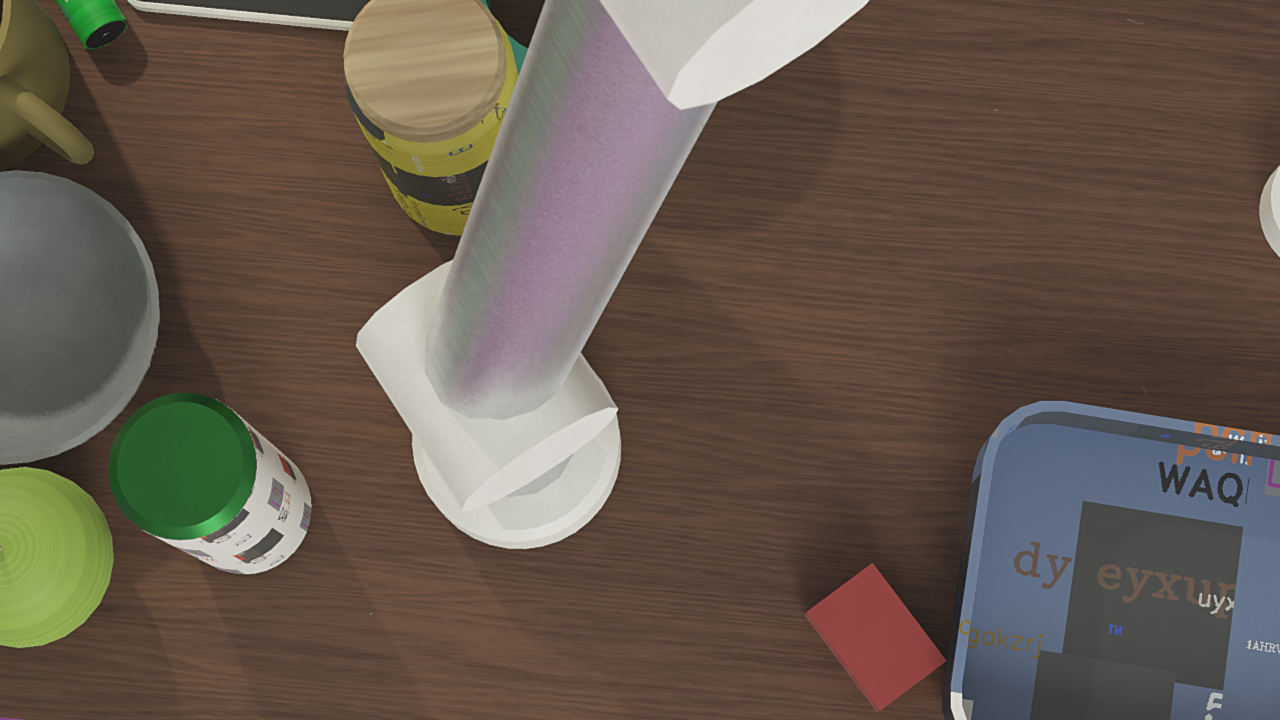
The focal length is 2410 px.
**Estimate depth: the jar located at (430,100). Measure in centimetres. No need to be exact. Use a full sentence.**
From the viewpoint of this photo, the jar located at (430,100) is 86 cm away.

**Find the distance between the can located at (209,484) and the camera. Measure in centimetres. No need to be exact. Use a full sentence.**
The can located at (209,484) has a depth from the camera of 85 cm.

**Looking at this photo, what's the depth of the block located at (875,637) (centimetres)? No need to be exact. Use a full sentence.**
Along the camera's viewing axis, the block located at (875,637) is 95 cm out.

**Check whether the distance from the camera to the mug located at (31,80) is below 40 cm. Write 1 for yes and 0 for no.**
0

